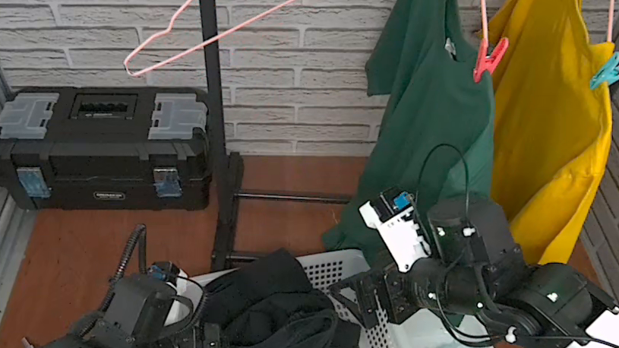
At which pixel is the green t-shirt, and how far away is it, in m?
(428, 99), 0.729 m
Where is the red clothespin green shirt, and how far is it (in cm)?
(488, 61), 57.2 cm
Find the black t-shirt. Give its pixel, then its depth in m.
(267, 319), 0.885 m
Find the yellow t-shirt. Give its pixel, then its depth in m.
(548, 136), 0.708 m
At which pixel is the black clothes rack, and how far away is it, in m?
(230, 195), 1.115 m
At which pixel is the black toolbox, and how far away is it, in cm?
(106, 148), 100.7 cm
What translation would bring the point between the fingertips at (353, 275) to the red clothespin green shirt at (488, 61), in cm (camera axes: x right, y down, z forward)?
11.6, -24.0, -15.0
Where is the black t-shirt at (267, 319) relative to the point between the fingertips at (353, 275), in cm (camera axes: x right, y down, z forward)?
-11.2, 9.0, 16.3
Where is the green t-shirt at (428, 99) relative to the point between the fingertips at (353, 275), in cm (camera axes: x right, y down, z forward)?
10.1, -23.2, 0.7
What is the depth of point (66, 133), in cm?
102.3
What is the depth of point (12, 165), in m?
1.009
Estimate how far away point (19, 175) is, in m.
1.024
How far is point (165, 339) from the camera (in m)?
0.676
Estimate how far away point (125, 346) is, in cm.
57.9
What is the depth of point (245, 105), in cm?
117.4
